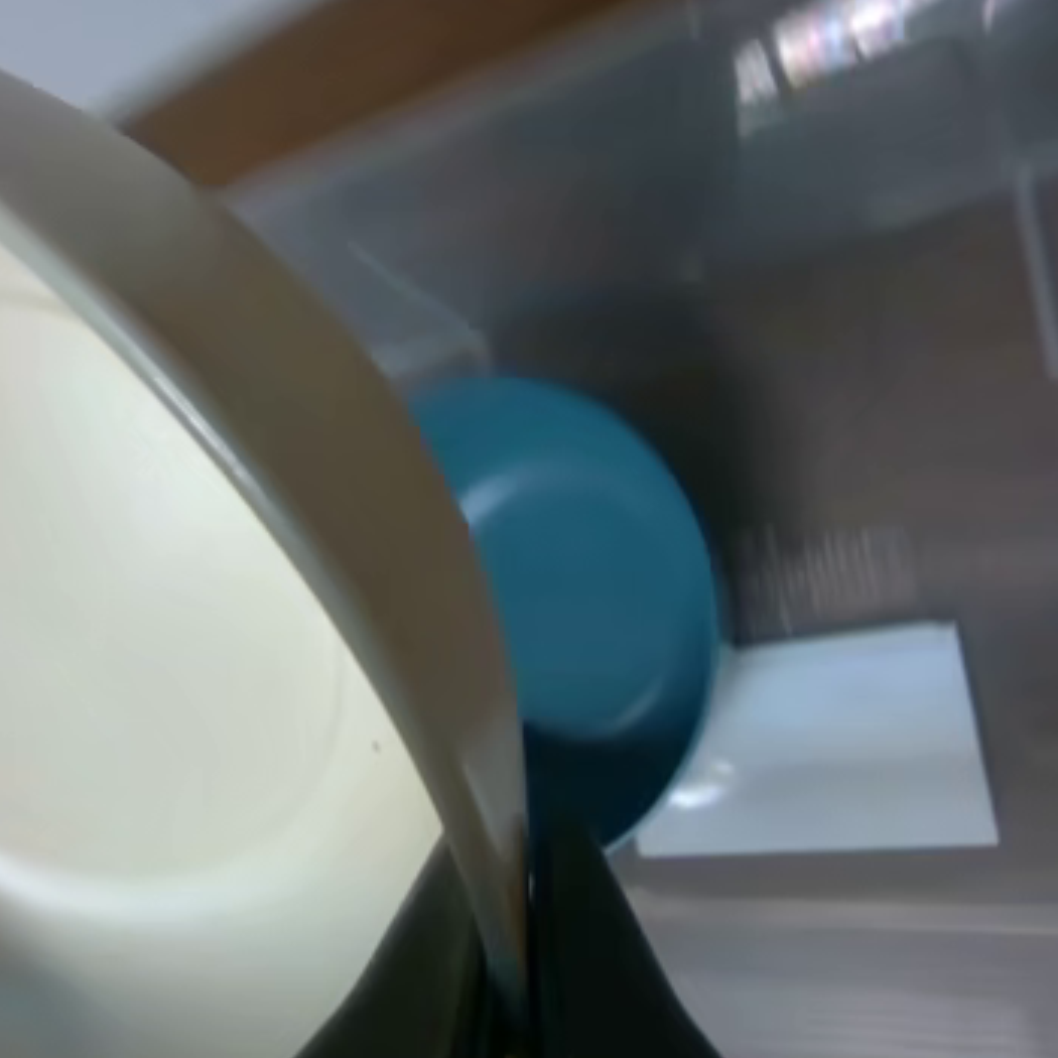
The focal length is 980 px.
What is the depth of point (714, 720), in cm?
35.6
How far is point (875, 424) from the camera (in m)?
0.330
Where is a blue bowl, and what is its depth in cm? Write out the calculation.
Location: (572, 503)
Edges: (531, 382), (655, 802)
Size in the image = √((655 - 531)² + (802 - 382)²) = 438 px
Actual size ≈ 16.1 cm
Depth = focal length · actual size / size in the image = 980 · 16.1 / 438 = 36.0 cm
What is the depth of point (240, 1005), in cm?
15.1
